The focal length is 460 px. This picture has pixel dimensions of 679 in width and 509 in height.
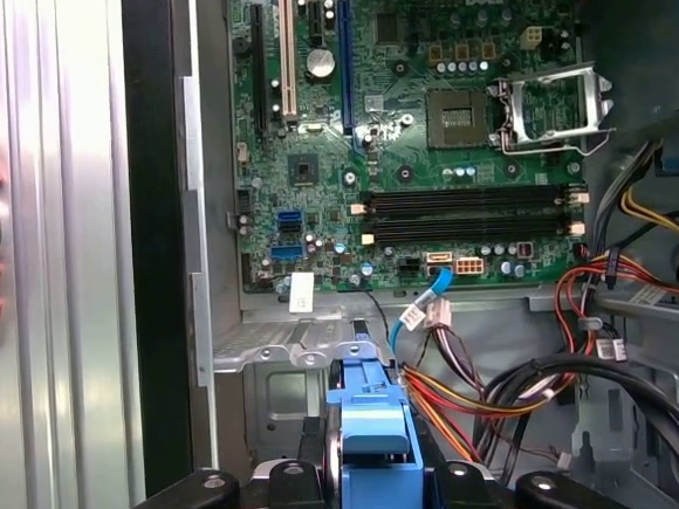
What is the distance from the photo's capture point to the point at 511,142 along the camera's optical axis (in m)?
0.33

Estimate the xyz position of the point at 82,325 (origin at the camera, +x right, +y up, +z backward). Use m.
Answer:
(-0.200, -0.056, -0.356)

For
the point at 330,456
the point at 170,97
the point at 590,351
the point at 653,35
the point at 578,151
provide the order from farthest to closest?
the point at 578,151, the point at 590,351, the point at 653,35, the point at 170,97, the point at 330,456

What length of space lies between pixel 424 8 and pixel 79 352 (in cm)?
36.7

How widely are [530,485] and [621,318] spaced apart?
9.22 inches

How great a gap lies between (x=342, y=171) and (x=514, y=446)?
0.777 feet

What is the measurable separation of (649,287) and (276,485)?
27.9 centimetres

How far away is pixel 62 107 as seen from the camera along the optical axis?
356 mm

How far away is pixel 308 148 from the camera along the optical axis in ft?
1.10

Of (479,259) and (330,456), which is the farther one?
(479,259)

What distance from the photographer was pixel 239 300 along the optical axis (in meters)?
0.34

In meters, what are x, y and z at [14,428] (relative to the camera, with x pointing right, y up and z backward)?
(-0.255, -0.137, -0.356)

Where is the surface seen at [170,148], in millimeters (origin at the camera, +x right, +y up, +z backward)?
(-64, 40, -175)

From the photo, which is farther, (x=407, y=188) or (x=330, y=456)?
(x=407, y=188)

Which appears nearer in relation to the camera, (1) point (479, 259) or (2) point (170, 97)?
(2) point (170, 97)

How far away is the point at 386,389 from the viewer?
0.15m

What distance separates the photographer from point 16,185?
0.36 meters

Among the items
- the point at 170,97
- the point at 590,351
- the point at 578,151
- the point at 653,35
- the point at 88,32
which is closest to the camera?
the point at 170,97

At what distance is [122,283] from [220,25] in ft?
0.68

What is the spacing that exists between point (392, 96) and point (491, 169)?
0.09 metres

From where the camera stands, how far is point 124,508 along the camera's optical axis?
0.36 meters

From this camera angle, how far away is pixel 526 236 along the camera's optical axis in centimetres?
32.6

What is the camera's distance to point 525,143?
32.5 centimetres
